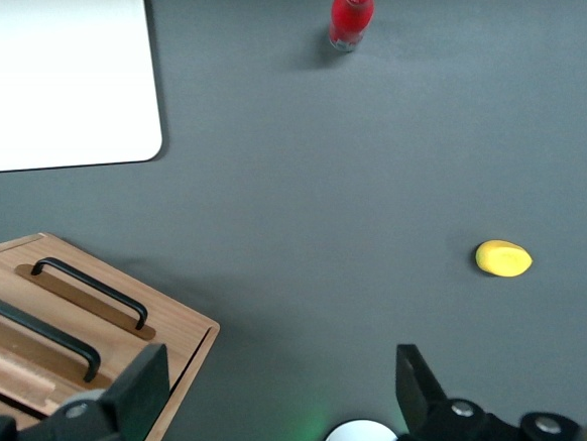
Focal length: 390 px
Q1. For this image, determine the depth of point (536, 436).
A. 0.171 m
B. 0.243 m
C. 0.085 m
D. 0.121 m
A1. C.

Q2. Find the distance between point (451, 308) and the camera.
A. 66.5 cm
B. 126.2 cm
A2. A.

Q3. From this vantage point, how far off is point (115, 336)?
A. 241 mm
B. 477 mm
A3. B.

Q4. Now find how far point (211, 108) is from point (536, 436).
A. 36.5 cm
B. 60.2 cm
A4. B.

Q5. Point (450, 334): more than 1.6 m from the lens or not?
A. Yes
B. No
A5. B.

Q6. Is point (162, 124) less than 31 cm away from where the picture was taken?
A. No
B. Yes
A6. A.

